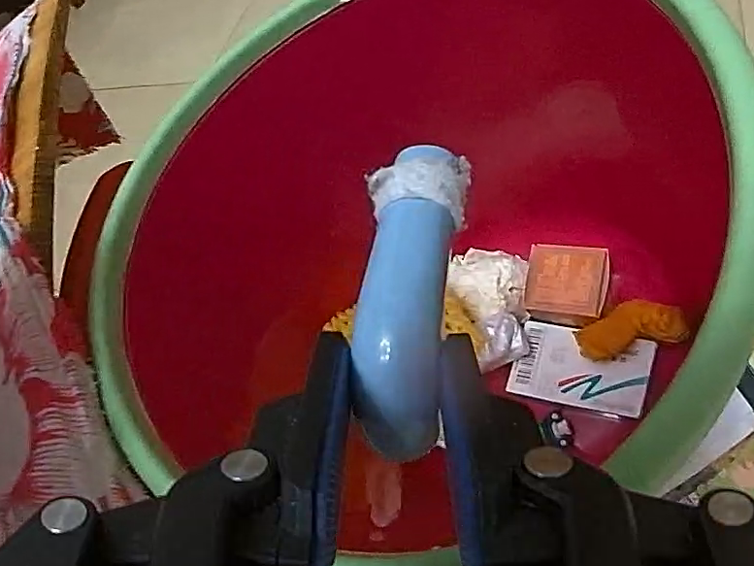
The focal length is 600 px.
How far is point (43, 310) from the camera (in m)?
0.189
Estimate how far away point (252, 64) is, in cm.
26.9
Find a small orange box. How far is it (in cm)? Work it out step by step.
Position in the image: (569, 281)
Endpoints: (562, 323), (572, 245)
Size in the image = √((572 − 562)² + (323 − 245)²) = 79 px
True size ≈ 4.9 cm
Depth = focal length × true size ÷ size in the image = 600 × 4.9 ÷ 79 = 37.2 cm
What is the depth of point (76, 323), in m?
0.197
